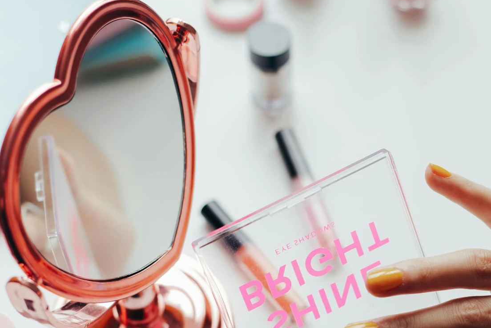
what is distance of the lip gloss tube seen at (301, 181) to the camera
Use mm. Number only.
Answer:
663
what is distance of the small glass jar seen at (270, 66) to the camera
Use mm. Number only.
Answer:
663
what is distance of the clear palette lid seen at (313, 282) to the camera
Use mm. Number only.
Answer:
602
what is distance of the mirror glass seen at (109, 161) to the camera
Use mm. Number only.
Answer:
549
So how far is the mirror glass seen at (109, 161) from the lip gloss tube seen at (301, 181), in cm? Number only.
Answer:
14.0
